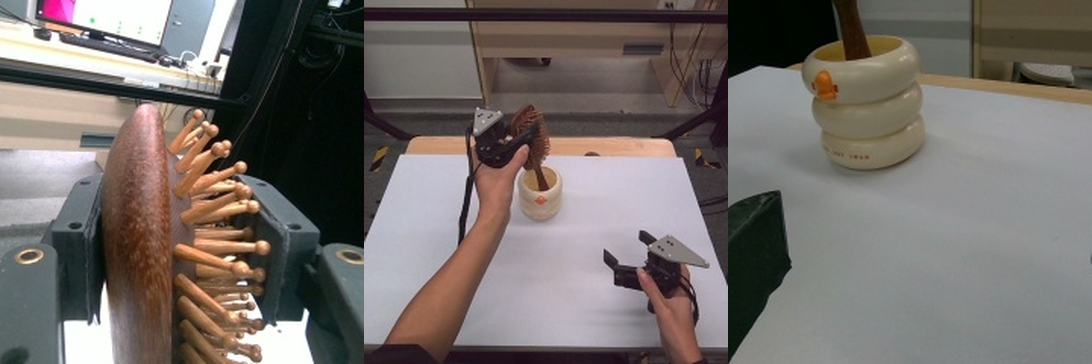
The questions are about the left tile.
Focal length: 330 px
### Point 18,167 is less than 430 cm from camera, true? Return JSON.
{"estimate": true}

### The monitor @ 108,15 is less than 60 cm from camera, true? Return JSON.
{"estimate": false}

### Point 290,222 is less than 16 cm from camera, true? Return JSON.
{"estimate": true}

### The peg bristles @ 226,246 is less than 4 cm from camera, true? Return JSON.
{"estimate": false}

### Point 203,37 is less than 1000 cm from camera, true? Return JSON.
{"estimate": true}

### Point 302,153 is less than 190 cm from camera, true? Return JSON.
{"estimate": true}

